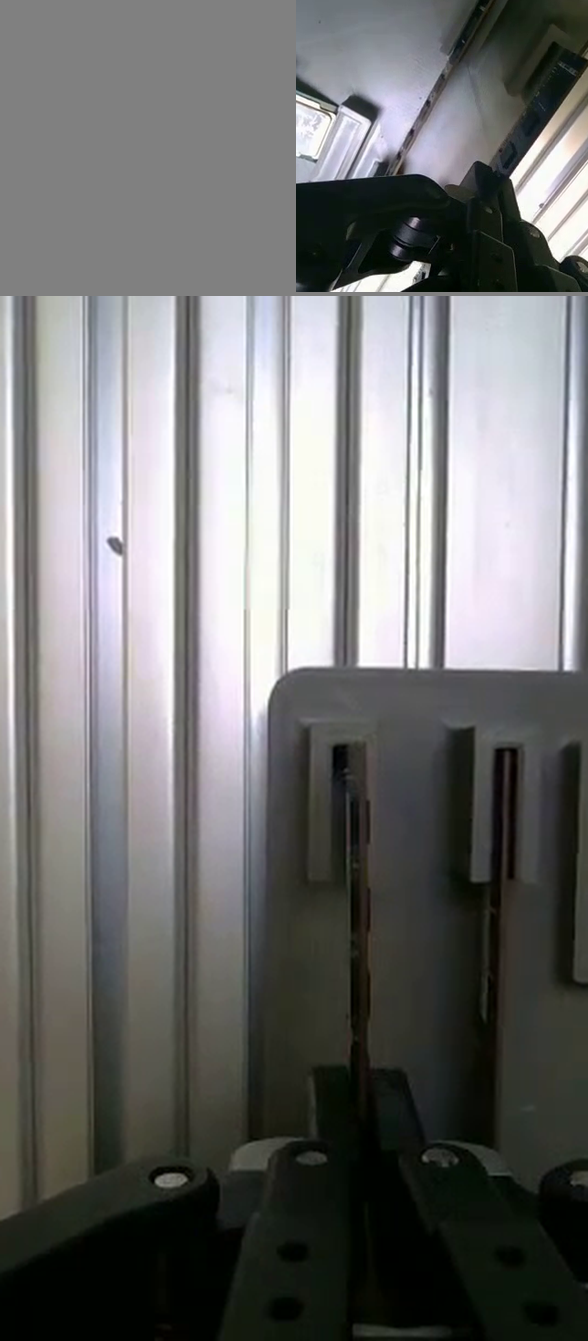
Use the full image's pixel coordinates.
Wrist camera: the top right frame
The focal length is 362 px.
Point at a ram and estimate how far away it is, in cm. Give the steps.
Position in the image: (542, 108)
Edges: (495, 171), (576, 53)
Size in the image = √((576 - 495)² + (171 - 53)²) = 143 px
True size ≈ 5.5 cm
Depth = focal length · true size / size in the image = 362 · 5.5 / 143 = 13.9 cm
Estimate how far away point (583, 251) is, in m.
0.245
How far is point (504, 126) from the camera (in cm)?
19.8
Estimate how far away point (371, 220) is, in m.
0.093
